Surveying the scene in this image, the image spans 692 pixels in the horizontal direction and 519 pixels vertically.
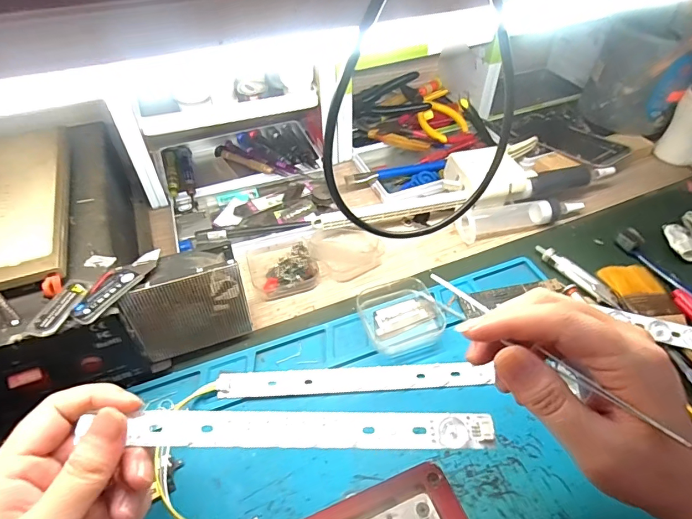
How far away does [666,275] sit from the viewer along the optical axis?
1.308 ft

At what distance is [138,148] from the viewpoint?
413 millimetres

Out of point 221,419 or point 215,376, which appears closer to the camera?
point 221,419

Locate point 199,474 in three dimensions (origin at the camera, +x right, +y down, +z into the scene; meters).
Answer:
(-0.097, 0.143, 0.283)

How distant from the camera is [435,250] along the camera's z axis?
1.414 ft

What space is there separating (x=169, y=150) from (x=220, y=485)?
395mm

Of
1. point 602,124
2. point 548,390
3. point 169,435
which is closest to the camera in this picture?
point 548,390

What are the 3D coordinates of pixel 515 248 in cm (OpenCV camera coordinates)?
(16.9, -1.1, 42.7)

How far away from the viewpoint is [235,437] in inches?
8.86

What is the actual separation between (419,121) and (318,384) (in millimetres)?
360

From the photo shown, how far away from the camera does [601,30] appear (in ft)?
1.907

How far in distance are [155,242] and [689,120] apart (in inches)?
23.97

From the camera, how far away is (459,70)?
54.5 centimetres

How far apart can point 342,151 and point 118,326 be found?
32.8 cm

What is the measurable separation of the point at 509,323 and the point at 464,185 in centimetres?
26.0

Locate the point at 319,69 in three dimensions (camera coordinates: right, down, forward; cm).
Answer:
(-2.7, -19.7, 44.3)

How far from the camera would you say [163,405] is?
1.029 feet

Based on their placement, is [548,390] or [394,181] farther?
[394,181]

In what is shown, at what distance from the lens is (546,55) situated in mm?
668

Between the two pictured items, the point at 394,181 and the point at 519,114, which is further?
the point at 519,114

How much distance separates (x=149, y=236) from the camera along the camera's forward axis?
431mm

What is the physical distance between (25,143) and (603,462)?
18.53 inches

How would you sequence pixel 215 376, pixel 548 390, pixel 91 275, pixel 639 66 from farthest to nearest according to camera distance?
pixel 639 66, pixel 215 376, pixel 91 275, pixel 548 390
